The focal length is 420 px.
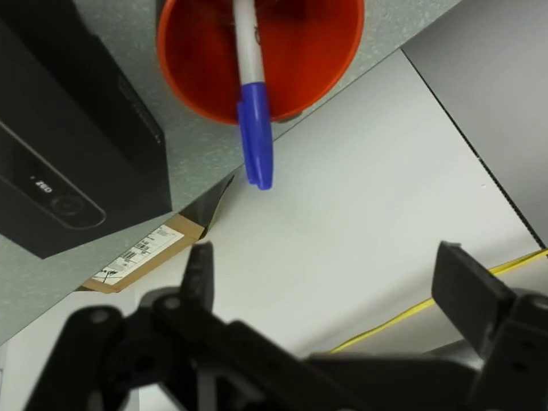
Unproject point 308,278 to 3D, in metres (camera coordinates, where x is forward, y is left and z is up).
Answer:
(0.634, -0.051, -0.110)

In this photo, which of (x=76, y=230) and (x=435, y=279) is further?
(x=76, y=230)

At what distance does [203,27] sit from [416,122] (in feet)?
1.54

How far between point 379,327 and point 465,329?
43.7 cm

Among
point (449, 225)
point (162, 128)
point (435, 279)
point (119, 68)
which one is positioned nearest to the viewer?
point (435, 279)

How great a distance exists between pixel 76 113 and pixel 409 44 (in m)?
0.73

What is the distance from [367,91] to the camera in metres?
0.69

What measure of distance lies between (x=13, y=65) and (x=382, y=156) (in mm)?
541

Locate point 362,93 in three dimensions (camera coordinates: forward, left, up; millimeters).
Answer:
(694, -142, 182)

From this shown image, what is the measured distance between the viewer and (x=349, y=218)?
632 mm

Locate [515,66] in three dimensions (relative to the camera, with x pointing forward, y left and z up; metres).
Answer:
(0.682, -0.372, 0.216)

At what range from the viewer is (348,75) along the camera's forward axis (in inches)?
12.16

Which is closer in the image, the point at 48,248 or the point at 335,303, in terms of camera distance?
the point at 48,248

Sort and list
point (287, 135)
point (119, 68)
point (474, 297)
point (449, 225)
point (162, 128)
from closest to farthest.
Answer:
point (474, 297), point (119, 68), point (162, 128), point (449, 225), point (287, 135)

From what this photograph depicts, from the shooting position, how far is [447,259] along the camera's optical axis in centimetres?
15.4

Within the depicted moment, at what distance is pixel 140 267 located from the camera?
76.4 centimetres

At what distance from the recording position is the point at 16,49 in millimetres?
163

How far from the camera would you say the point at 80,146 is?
0.691 feet

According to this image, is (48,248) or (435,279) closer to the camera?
(435,279)

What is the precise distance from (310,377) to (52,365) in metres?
0.06

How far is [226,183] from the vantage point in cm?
72.1

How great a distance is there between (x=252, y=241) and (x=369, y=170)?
221 mm

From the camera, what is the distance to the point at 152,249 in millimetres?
721
